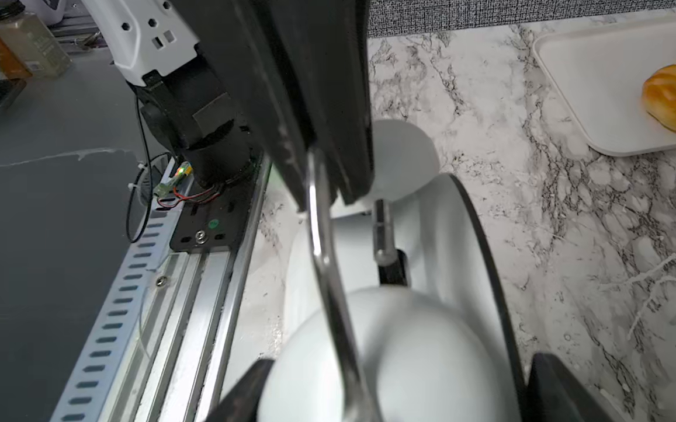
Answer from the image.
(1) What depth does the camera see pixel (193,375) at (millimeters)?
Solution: 372 mm.
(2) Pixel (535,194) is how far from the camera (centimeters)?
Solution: 38.9 cm.
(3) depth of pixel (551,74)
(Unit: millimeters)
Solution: 479 mm.
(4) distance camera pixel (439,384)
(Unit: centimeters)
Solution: 7.8 cm.
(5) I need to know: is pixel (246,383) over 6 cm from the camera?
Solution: Yes.
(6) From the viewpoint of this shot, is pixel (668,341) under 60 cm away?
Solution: Yes.
